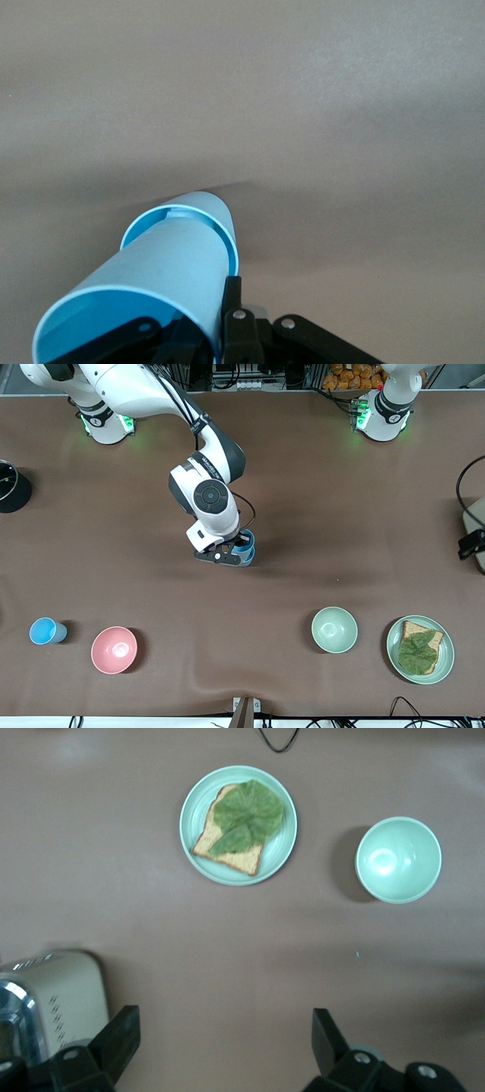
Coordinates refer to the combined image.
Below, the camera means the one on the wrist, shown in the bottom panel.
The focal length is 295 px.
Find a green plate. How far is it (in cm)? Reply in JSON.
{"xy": [198, 800], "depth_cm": 50.6}
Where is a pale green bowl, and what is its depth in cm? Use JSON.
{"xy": [398, 859], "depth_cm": 50.4}
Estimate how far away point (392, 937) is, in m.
0.53
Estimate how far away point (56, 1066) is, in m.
0.10
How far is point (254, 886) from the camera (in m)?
0.53
